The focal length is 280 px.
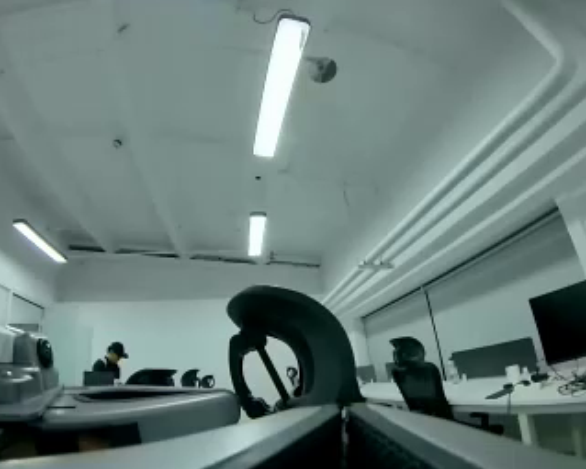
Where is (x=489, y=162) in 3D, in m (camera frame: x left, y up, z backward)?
(-1.106, 0.449, -1.349)

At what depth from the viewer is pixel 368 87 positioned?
87.36 inches

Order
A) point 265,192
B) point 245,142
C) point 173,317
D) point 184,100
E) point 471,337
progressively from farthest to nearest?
point 173,317 > point 265,192 > point 245,142 > point 184,100 > point 471,337

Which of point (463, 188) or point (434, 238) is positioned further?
point (434, 238)

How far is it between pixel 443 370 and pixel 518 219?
65.61 inches

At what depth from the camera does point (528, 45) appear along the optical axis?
1.30 m

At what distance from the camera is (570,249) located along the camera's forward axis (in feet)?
3.98

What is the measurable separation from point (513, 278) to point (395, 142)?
176.1 cm

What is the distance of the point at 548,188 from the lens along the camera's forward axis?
49.36 inches

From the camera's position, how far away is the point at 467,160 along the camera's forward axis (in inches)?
52.16

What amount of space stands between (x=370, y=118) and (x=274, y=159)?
43.22 inches

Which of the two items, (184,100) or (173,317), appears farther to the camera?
(173,317)

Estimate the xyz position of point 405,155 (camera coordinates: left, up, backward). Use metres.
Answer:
(-1.167, 0.871, -2.786)

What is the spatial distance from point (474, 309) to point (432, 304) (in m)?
0.59

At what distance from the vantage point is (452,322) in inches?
88.02

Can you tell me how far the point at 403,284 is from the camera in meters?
2.85

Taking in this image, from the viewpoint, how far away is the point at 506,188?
1.48 meters

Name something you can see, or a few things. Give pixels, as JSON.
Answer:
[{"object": "backrest", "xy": [283, 344]}]
